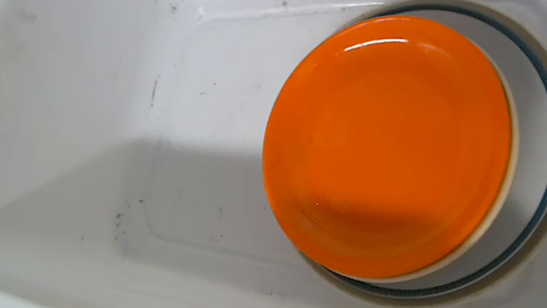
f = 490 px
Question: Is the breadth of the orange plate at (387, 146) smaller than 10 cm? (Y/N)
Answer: N

